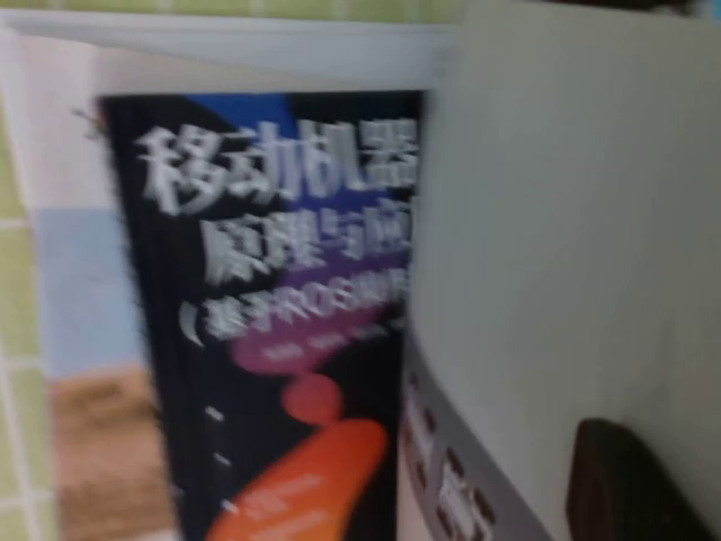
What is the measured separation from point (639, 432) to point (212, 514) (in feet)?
0.64

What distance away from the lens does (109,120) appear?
0.752 ft

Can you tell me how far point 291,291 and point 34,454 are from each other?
10.6 cm

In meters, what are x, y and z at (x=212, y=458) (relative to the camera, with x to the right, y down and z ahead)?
(-0.052, 0.068, 0.257)

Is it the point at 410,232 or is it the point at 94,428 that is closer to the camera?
the point at 94,428

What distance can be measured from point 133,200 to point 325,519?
0.15 meters

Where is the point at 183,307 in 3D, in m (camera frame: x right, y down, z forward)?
(-0.061, 0.010, 0.246)

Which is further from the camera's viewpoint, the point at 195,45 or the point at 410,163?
the point at 410,163

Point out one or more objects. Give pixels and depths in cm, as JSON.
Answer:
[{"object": "black-and-orange book", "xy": [283, 339], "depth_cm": 26.7}]

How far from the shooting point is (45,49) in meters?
0.23

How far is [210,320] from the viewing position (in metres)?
0.25

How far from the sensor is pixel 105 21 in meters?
0.24

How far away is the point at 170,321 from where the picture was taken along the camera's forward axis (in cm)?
24.4

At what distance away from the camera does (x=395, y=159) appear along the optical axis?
0.948 feet

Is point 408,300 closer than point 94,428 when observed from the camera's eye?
No

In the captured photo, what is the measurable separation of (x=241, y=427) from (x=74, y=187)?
0.11 meters

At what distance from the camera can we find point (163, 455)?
0.25 m

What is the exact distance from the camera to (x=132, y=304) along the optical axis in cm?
23.8
